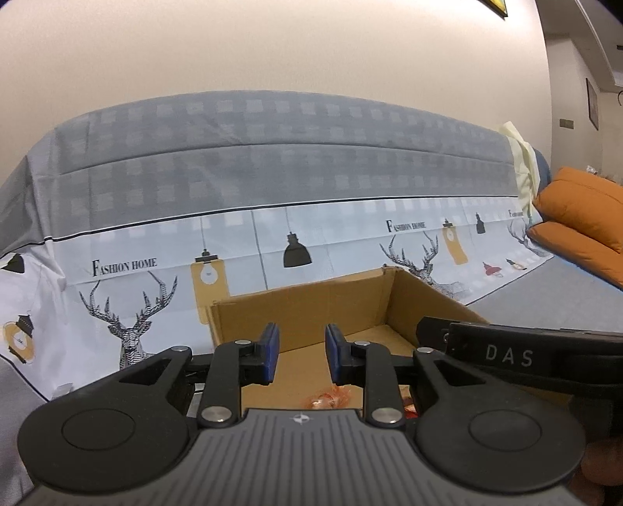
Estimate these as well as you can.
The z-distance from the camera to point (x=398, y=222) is 25.7 inches.
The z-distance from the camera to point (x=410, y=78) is 29.9 inches.
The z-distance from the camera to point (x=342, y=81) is 27.2 inches.
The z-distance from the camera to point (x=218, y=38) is 21.5 inches.
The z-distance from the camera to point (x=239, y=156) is 20.5 inches.
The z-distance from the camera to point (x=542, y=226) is 35.9 inches.
